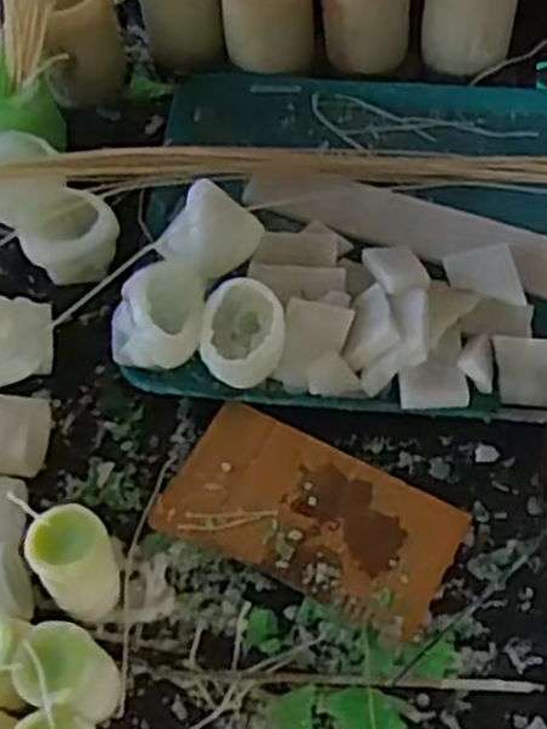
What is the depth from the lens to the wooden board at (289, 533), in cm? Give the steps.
Opposite edges: (182, 463), (440, 586)
Real size across the line of sight ≈ 21.6 cm
Size in pixels = √((440 - 182)² + (586 - 463)²) = 286 px
Focal length ≈ 900 px
Depth = focal length × real size / size in pixels = 900 × 21.6 / 286 = 68.0 cm
